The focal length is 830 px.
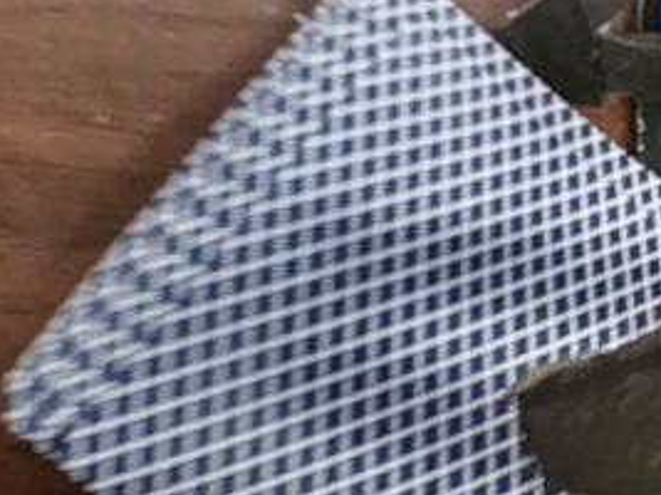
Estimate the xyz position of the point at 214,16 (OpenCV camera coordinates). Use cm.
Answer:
(-1.9, -3.7, 12.9)

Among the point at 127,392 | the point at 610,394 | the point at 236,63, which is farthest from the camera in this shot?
the point at 236,63

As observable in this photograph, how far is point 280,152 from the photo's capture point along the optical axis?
11.4 centimetres

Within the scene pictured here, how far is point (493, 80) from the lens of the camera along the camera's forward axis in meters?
0.128

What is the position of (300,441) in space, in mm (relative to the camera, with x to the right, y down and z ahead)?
(-4, 25, 107)

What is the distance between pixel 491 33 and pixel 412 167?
0.033 metres

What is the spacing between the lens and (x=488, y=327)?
11.8 cm

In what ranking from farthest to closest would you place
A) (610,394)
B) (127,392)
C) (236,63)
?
(236,63) → (127,392) → (610,394)

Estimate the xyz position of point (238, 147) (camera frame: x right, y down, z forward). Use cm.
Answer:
(-1.3, -1.4, 11.3)

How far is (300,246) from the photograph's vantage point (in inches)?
4.42

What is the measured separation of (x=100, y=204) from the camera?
11.9 centimetres

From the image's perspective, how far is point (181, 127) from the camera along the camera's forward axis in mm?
125

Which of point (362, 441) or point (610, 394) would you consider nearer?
point (610, 394)

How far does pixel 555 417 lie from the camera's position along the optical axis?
0.074 metres

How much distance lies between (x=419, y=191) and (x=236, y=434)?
0.043 metres

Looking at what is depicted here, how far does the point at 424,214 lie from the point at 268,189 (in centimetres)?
2.3

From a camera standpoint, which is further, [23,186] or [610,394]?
[23,186]

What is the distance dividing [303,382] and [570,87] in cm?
7.2

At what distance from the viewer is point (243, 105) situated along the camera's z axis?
0.381 ft

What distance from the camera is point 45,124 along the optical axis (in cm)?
11.8

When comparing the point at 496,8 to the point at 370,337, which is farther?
the point at 496,8

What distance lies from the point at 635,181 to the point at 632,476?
2.72 inches
